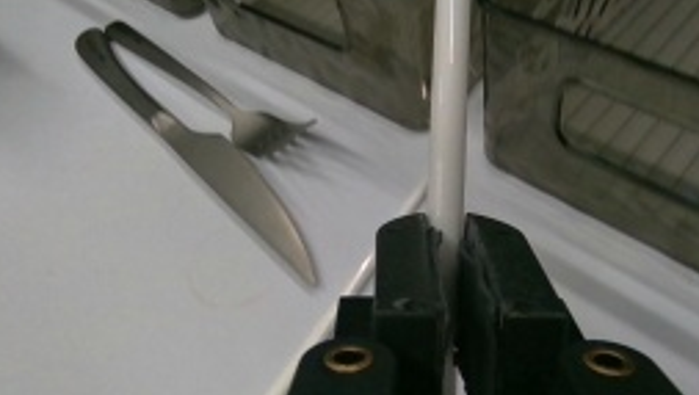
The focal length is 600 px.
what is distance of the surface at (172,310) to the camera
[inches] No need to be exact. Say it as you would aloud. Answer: nine inches
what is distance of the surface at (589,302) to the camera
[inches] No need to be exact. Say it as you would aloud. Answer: eight inches
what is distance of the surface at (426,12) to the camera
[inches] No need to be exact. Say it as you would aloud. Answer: nine inches
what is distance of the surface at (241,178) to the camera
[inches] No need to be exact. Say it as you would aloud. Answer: ten inches
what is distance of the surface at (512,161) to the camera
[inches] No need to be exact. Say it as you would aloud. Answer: nine inches
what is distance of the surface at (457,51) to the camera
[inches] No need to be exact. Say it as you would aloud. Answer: five inches
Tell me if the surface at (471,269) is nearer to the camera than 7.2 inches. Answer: yes
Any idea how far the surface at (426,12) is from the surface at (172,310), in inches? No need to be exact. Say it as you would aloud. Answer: six inches
